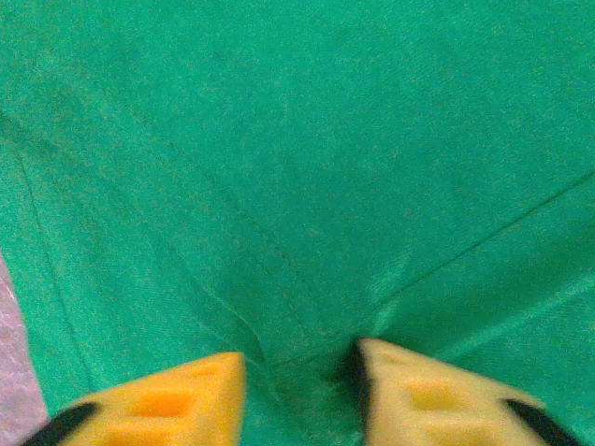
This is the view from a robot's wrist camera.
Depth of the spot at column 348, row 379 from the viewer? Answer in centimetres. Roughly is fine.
Roughly 9 cm from the viewpoint.
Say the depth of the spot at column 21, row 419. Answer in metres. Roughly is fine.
0.14 m or so.
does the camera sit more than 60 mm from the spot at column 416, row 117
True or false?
True.
